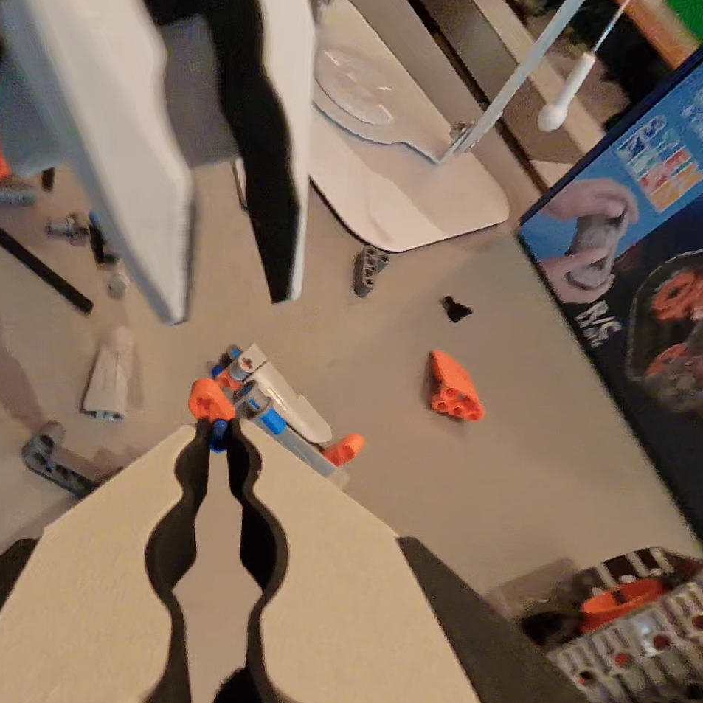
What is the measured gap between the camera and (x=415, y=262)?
14.63 inches

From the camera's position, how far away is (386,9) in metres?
0.556

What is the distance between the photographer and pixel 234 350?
232mm

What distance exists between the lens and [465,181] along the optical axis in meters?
0.455

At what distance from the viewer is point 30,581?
0.072 m

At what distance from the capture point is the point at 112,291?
0.235 metres

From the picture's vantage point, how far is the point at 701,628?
191mm

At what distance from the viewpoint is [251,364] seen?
22.3 centimetres

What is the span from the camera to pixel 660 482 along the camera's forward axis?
380 mm

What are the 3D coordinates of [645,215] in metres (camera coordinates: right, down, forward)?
(0.153, -0.065, 0.401)

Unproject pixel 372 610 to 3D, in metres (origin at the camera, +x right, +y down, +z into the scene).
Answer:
(0.002, 0.036, 0.078)

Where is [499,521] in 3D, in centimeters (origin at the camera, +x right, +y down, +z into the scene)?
(6.4, 8.2, 28.5)
